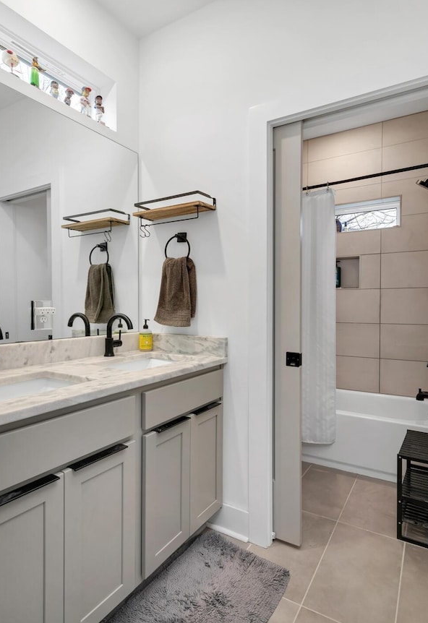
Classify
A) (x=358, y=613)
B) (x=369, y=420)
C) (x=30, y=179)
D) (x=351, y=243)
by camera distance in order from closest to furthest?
(x=358, y=613) → (x=30, y=179) → (x=369, y=420) → (x=351, y=243)

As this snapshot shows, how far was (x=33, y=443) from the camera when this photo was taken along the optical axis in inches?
39.6

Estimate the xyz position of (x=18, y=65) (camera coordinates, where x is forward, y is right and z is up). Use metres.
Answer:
(1.66, -0.88, 1.11)

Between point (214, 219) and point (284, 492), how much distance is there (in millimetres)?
1432

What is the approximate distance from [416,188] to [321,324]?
132cm

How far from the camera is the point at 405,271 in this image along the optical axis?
2.87 meters

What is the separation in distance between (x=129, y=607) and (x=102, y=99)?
2.47 metres

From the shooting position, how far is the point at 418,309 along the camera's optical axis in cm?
282

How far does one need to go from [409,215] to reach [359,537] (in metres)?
2.27

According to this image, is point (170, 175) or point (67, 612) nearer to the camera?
point (67, 612)

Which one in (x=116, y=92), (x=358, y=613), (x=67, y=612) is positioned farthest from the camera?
(x=116, y=92)

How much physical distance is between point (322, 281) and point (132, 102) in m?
1.68

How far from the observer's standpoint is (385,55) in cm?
150

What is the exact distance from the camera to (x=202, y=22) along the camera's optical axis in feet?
6.48

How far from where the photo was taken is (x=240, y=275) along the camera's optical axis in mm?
1869

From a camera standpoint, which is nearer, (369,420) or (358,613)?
(358,613)

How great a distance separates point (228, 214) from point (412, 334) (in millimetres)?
1863

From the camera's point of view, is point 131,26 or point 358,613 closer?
point 358,613

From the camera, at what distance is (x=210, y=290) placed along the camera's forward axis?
1.98 m

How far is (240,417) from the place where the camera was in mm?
1872

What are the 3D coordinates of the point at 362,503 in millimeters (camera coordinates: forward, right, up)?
(2181, 883, -1141)

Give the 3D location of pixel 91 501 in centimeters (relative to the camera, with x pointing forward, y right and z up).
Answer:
(118, -40, -61)

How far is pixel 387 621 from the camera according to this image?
1.35 meters
